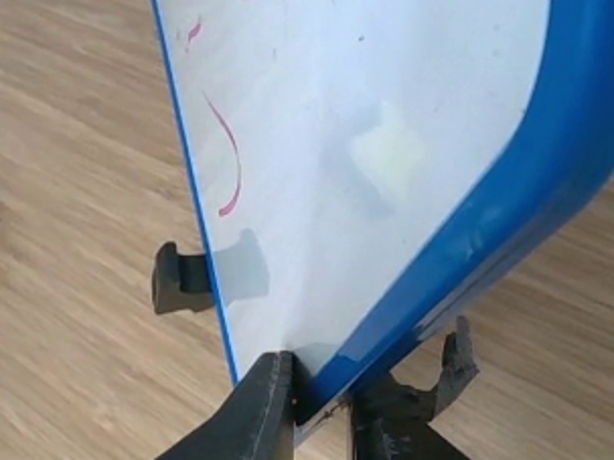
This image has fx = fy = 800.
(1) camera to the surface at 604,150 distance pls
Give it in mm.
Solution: 67 mm
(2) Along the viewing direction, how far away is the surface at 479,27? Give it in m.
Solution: 0.086 m
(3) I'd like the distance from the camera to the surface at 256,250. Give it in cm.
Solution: 17.7 cm
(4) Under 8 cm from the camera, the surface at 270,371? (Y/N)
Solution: N
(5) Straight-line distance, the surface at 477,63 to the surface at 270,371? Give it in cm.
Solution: 6.5 cm
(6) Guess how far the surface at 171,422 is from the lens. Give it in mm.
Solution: 270 mm
